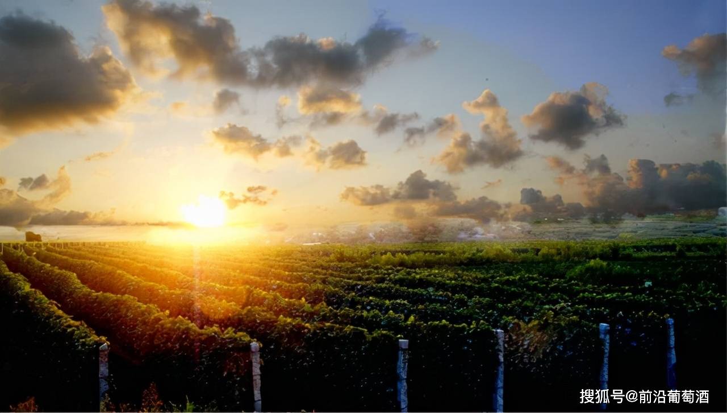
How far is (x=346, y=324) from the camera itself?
11.2 m

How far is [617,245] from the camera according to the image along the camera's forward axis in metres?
38.4

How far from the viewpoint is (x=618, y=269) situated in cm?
2802

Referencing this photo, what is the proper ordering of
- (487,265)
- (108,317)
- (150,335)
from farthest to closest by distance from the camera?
(487,265)
(108,317)
(150,335)

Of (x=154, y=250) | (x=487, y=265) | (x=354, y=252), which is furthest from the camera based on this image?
(x=154, y=250)

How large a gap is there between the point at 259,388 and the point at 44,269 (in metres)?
28.5

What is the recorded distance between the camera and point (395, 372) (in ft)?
30.3

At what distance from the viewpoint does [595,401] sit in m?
9.95

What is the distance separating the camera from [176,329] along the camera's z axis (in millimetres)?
11008

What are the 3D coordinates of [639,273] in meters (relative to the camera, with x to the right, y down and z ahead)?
(15.45, 3.77, 27.36)

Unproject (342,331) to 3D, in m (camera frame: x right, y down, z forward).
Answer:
(-0.41, 2.49, 9.70)

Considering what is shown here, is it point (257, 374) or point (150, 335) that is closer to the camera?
point (257, 374)

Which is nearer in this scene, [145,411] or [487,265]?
[145,411]

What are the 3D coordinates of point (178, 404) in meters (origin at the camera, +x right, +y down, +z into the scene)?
(-3.85, 4.11, 10.17)

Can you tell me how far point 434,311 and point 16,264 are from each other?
45.4 metres

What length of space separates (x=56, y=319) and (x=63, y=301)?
8.11 meters

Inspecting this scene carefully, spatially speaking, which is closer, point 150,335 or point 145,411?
point 145,411

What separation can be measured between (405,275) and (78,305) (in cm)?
1301

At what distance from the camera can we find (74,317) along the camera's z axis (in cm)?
1906

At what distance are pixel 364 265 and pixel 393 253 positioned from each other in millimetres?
14213

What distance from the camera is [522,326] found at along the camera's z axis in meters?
9.59

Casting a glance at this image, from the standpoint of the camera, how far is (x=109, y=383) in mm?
10984

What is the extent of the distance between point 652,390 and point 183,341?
1026cm
